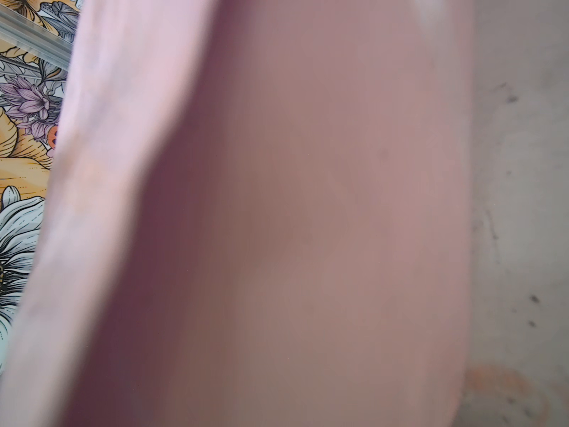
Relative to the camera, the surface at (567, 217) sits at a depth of 5 cm.
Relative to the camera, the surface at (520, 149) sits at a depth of 6 cm.
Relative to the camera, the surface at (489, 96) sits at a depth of 7 cm.
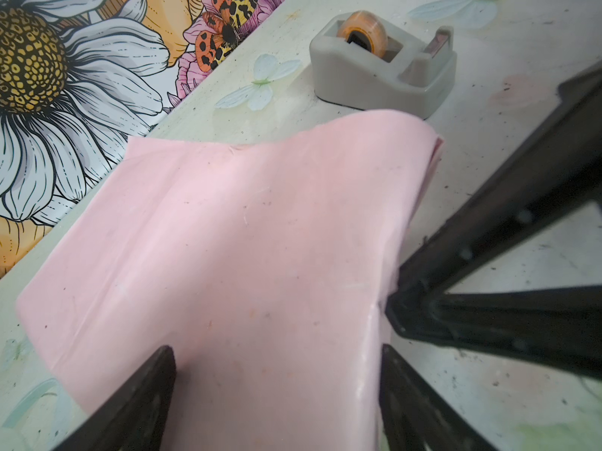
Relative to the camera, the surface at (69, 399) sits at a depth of 19 cm.
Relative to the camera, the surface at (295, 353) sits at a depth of 8 cm.
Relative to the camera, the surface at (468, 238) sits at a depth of 7 cm.
